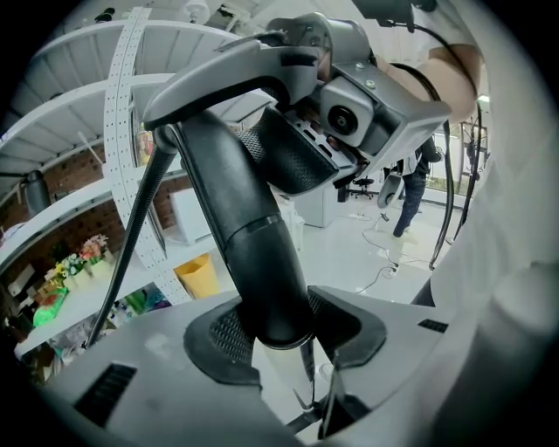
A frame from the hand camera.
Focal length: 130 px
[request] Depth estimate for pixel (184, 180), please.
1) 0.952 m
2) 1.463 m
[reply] 1
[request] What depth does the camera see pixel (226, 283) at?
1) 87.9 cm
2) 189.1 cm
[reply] 1
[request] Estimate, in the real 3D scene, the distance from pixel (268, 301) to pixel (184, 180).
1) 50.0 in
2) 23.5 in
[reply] 1
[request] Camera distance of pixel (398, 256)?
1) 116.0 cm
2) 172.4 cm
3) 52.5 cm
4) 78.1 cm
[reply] 1
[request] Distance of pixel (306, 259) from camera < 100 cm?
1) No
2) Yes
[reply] 1
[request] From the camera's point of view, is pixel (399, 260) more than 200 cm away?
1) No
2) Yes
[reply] 1
